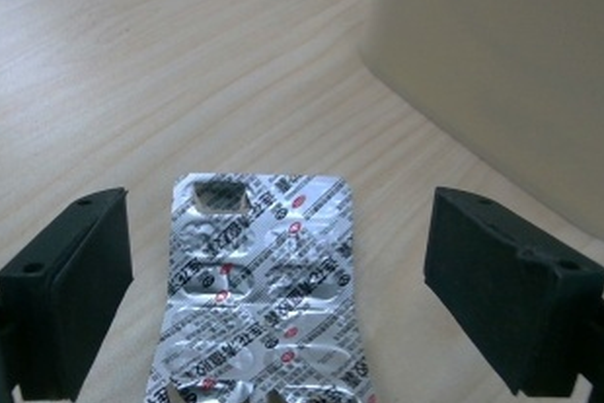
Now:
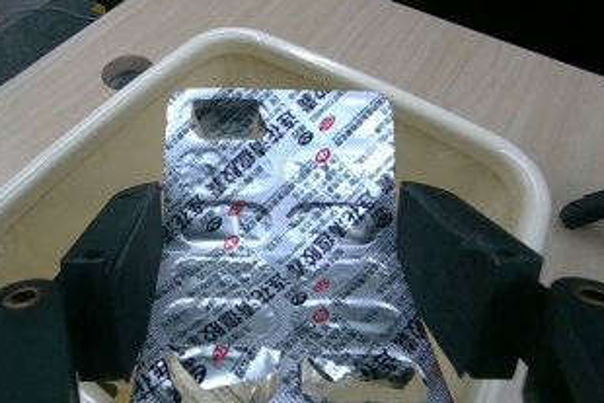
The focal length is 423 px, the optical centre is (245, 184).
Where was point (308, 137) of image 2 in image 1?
moved
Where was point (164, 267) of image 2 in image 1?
moved
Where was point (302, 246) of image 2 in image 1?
moved
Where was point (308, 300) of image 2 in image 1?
moved
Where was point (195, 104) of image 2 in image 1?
moved
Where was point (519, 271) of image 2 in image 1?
on the gripper
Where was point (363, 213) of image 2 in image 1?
moved
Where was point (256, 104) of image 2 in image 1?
moved
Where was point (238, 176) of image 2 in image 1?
moved
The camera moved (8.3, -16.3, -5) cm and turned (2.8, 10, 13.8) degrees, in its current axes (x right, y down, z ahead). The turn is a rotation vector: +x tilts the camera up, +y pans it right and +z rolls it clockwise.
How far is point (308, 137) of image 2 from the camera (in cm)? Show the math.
Same point in image 1: it moved, so can't triangulate
Depth by eye ≈ 8.8 cm
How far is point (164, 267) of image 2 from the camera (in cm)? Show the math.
Same point in image 1: it moved, so can't triangulate
Depth by eye ≈ 8.7 cm
